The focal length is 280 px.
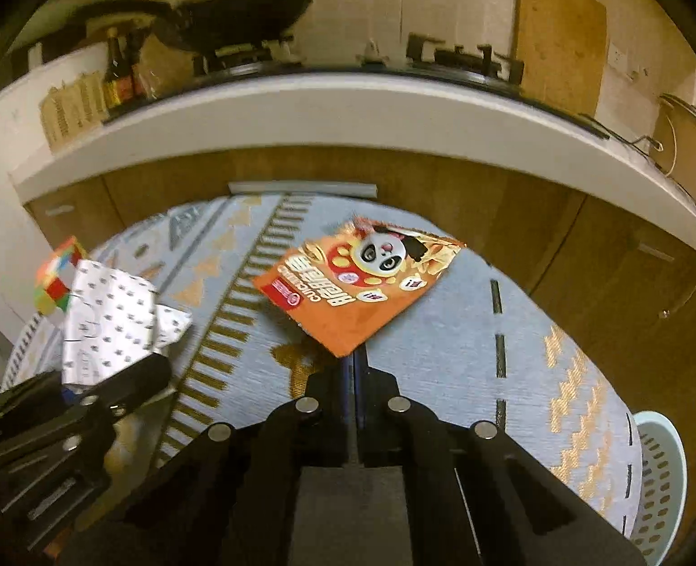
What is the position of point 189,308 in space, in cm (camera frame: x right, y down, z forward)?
(-10.6, 1.7, 16.5)

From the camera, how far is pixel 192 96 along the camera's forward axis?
0.211 meters

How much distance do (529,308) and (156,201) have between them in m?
0.388

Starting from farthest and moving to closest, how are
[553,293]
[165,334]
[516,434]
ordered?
[553,293]
[165,334]
[516,434]

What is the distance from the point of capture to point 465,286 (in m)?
0.167

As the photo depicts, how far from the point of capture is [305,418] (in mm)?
75

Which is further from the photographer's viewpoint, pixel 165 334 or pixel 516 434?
pixel 165 334

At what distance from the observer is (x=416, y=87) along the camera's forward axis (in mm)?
171

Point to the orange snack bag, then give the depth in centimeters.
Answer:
[359, 285], 14.9 centimeters

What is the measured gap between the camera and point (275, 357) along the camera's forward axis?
5.63 inches

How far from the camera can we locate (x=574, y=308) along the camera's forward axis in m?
0.326

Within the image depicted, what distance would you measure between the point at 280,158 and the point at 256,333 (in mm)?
157

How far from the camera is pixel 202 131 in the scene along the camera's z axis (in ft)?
0.645

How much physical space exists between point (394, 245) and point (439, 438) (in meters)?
0.125

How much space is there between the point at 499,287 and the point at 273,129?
207 mm

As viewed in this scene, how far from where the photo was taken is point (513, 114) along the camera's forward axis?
157 millimetres

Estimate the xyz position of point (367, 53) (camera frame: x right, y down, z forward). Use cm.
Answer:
(2.1, -26.2, 23.7)

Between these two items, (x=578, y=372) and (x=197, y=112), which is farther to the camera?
(x=197, y=112)
